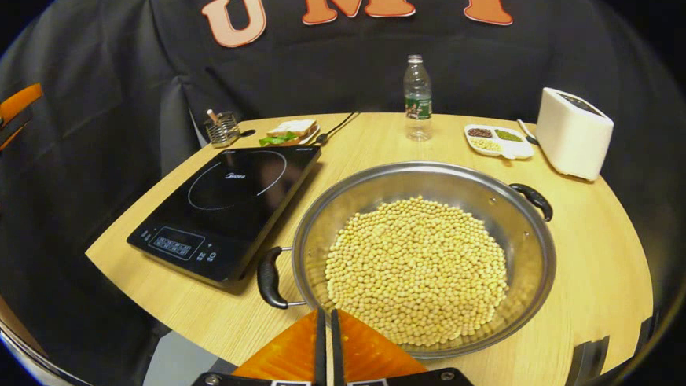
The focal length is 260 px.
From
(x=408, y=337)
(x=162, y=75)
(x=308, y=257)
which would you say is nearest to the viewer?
(x=408, y=337)

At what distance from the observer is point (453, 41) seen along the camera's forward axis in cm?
57.3

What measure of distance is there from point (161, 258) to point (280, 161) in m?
0.284

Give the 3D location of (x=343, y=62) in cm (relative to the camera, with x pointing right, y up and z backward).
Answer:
(0.9, 48.0, -72.2)

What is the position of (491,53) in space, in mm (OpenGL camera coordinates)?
(460, 484, -554)

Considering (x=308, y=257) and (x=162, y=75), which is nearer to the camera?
(x=308, y=257)

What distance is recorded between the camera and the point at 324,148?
601 mm

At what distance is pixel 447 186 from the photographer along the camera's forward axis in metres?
0.327

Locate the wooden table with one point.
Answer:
[604,269]

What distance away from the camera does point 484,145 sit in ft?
1.576

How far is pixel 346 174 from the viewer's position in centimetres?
48.8

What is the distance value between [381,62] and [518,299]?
0.770 meters

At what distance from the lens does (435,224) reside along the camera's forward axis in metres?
0.319

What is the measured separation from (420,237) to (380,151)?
11.67 inches

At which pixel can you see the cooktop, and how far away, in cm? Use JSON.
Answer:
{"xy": [228, 202], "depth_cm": 36.9}

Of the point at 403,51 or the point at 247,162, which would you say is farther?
the point at 403,51

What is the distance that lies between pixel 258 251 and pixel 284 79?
2.431ft

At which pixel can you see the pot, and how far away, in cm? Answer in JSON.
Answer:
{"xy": [424, 260], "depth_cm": 28.2}

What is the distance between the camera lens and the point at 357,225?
336 mm

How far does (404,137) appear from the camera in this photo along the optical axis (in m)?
0.594
